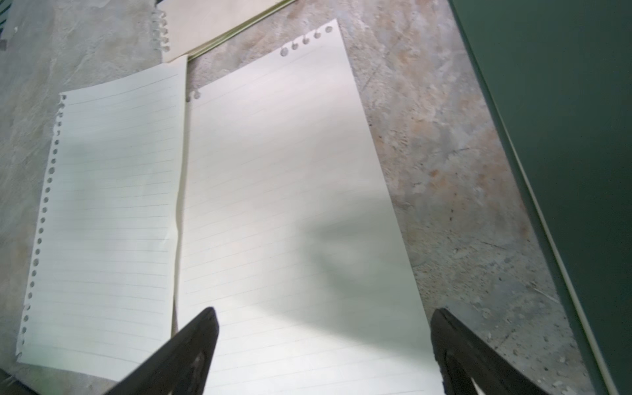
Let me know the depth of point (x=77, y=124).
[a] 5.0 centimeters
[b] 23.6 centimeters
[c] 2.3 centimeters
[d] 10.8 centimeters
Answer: b
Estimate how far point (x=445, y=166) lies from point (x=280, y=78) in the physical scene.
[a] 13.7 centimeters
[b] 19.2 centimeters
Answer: a
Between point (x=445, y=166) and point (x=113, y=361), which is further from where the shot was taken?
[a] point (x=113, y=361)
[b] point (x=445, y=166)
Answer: a
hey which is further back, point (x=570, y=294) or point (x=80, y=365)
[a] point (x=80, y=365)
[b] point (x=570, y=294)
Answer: a
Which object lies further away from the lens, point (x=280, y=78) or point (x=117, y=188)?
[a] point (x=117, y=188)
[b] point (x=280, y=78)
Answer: a
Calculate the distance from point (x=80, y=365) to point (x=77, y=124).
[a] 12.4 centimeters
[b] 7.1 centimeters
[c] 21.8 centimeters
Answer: c
